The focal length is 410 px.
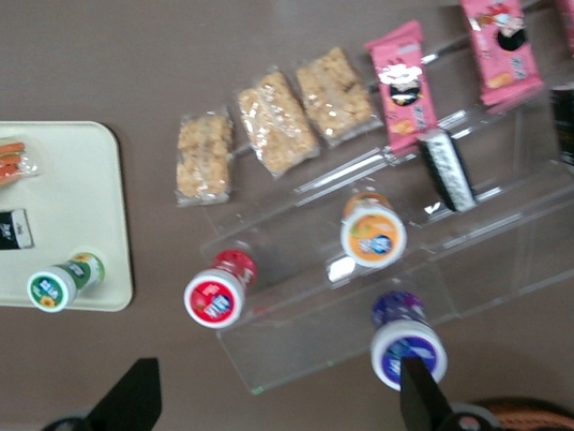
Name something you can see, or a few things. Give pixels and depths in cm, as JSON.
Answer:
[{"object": "tray", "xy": [71, 176], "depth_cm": 57.0}, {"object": "green gum", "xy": [64, 282], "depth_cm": 51.7}]

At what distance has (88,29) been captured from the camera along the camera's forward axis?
525 mm

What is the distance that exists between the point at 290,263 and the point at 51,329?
382mm

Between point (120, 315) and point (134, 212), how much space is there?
0.519 feet

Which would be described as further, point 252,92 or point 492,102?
point 252,92

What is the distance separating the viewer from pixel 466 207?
1.190 ft

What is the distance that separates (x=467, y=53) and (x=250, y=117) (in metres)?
0.261

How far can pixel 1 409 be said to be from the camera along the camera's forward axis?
26.80 inches

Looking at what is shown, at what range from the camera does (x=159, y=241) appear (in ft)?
1.880

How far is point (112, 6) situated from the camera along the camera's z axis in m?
0.514

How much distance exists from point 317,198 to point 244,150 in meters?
0.110

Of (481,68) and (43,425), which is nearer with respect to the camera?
(481,68)

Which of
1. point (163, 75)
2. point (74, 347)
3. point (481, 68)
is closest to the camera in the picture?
point (481, 68)

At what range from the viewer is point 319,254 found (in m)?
0.541

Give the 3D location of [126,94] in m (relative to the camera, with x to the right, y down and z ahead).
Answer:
(-0.203, -0.153, 0.535)

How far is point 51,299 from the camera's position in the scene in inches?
20.51

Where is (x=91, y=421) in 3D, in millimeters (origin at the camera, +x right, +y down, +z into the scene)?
(-49, 52, 105)

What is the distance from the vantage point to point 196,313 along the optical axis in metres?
0.398
